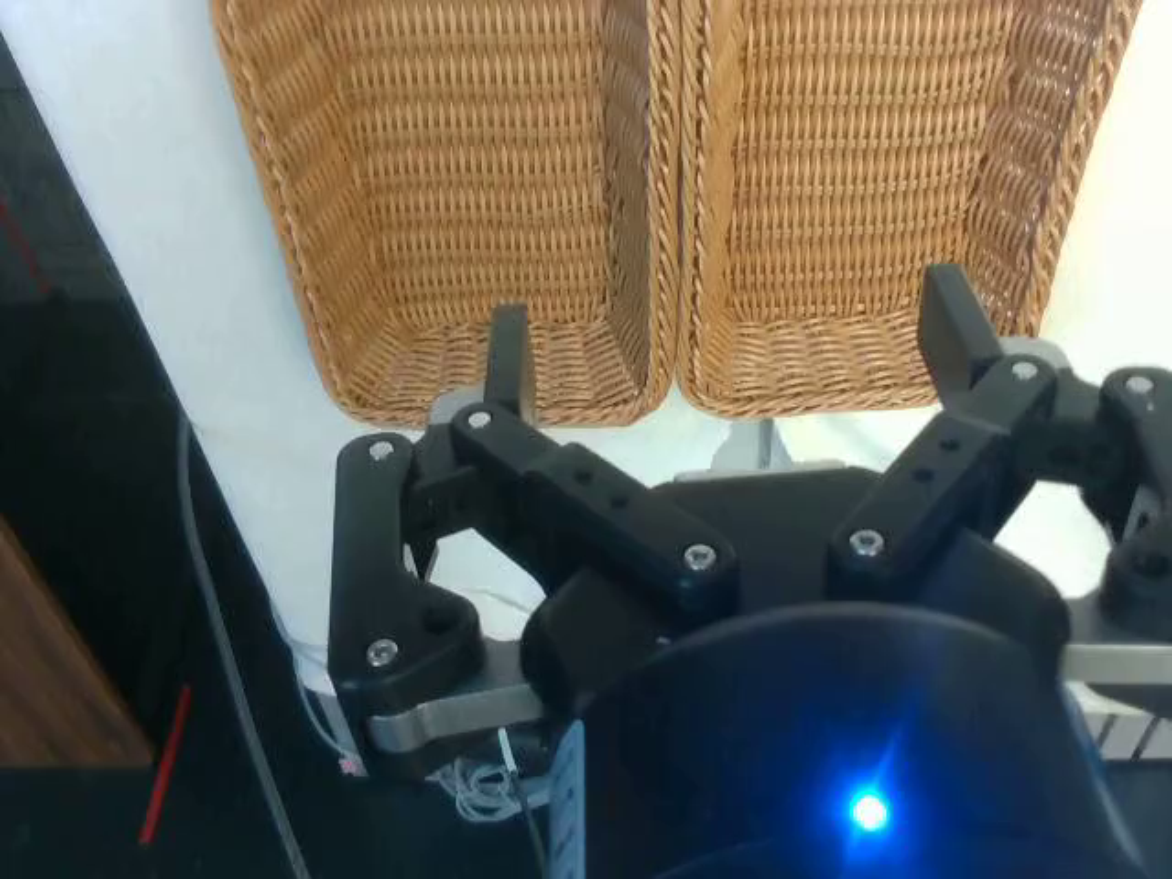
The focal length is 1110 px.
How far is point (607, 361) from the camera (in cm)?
65.3
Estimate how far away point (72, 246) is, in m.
1.609
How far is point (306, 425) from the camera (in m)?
0.740
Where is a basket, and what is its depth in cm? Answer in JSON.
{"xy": [466, 156], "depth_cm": 58.4}
